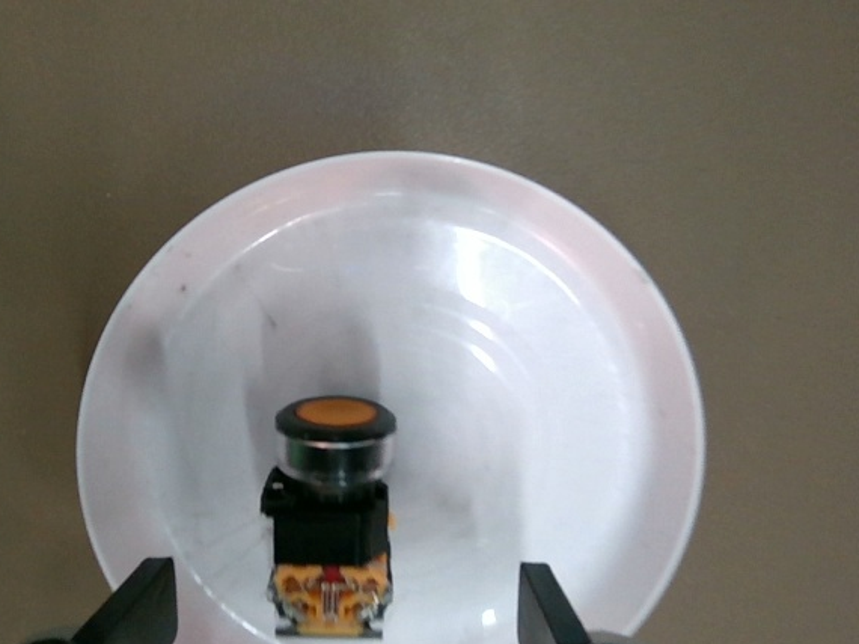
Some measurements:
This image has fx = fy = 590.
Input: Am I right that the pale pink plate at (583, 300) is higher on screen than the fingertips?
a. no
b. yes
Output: b
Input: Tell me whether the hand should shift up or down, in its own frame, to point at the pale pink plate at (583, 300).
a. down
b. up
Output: b
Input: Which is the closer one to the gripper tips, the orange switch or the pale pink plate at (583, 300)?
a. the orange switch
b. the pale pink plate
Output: a
